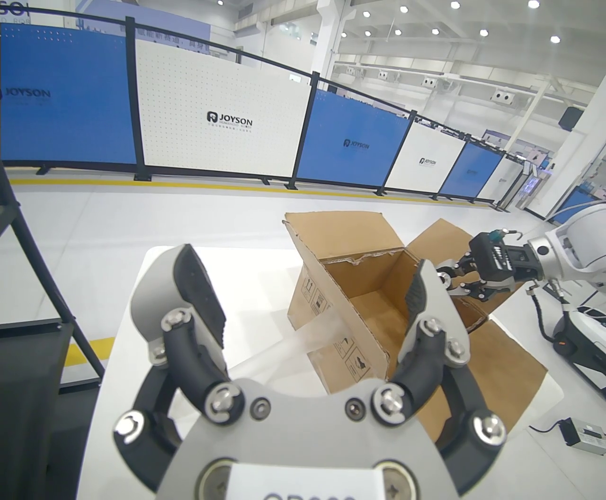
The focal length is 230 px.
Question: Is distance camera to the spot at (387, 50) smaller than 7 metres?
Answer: Yes.

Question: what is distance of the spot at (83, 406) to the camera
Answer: 0.68 metres.

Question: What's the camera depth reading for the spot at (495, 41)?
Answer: 4.50 metres.

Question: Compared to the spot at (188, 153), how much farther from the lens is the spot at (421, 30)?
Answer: 2.37 metres.

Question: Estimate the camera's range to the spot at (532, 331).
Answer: 1.69 metres.

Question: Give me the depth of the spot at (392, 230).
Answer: 0.60 metres.

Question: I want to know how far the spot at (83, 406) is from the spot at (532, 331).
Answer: 2.74 metres.

